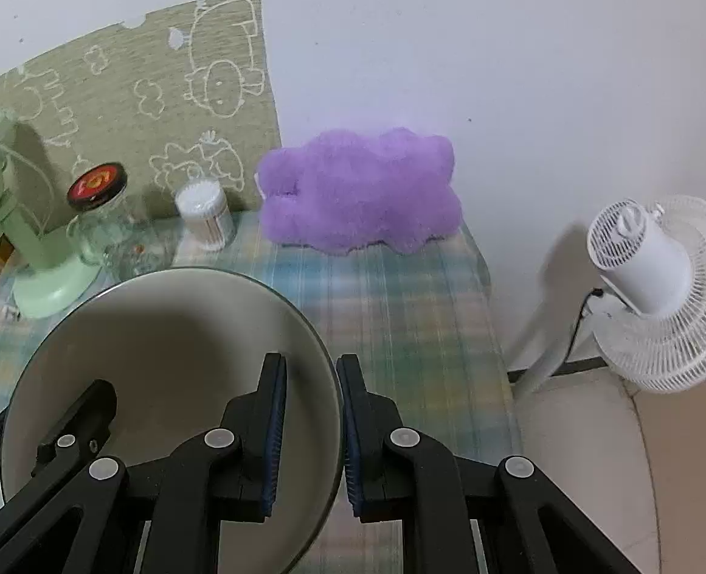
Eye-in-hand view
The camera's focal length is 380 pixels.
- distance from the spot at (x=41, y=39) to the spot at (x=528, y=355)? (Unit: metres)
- 1.156 metres
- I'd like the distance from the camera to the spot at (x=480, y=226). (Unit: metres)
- 0.548 metres
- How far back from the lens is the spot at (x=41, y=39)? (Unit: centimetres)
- 24.9 centimetres
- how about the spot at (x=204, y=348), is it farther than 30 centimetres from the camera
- nope
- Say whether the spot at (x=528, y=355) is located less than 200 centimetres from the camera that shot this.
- yep
